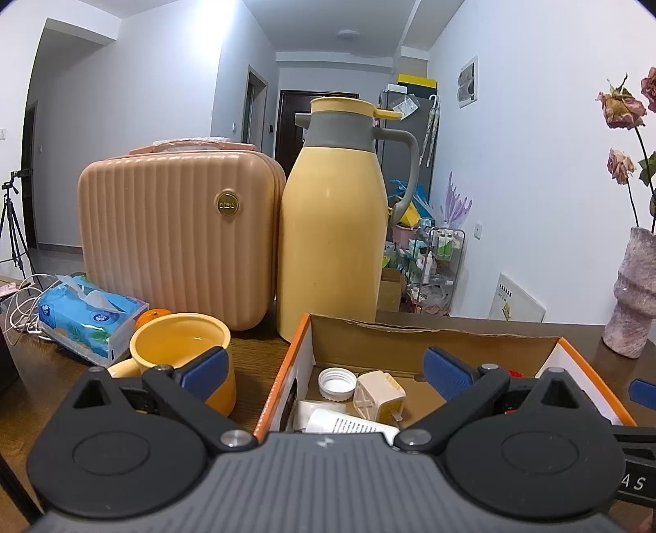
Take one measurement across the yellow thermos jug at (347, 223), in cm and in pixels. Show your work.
Real size ≈ 13.0 cm
Edges: (280, 213), (386, 230)
Size in pixels = √((386 − 280)² + (230 − 213)²) = 107 px
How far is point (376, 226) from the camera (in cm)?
35.9
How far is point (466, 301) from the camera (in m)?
1.72
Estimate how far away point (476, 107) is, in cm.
161.4
